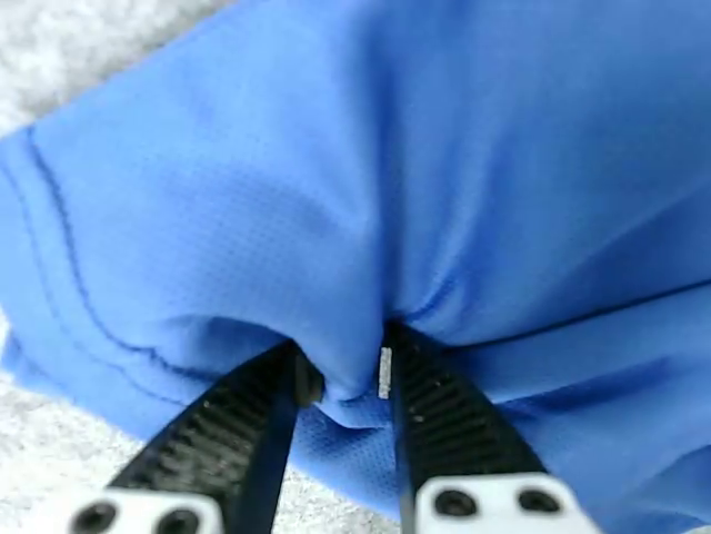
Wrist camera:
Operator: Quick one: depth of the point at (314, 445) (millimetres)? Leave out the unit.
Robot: 130
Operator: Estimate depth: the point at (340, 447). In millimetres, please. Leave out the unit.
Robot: 131
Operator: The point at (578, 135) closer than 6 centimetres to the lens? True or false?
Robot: false
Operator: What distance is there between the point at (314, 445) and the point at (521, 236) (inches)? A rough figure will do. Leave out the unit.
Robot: 3
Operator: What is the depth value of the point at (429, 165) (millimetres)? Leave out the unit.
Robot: 101
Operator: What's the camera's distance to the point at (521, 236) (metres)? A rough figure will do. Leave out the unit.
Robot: 0.11
